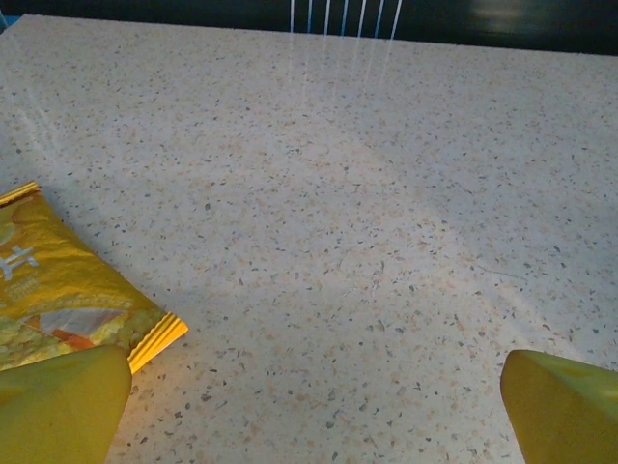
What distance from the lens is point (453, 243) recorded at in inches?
8.74

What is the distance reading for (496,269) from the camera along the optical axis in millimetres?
212

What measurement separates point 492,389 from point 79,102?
0.33 metres

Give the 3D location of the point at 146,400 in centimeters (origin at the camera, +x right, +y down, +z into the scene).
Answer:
(-6.8, 7.1, 15.6)

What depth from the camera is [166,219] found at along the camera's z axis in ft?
0.71

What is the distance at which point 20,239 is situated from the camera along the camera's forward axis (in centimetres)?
17.1

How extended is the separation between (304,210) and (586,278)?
0.548 ft

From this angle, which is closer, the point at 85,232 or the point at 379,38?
the point at 85,232

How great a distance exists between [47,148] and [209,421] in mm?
213

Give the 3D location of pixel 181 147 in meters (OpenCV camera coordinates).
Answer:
(-0.088, -0.058, 0.259)

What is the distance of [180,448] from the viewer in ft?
0.48

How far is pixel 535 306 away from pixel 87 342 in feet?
0.70

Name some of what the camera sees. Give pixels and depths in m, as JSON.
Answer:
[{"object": "yellow-orange snack bag", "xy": [58, 290], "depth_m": 0.155}]

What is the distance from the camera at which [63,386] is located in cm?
7.0

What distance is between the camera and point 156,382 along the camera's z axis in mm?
161

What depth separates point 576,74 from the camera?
0.37m

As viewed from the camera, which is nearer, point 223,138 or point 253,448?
point 253,448

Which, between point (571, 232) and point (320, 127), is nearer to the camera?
point (571, 232)
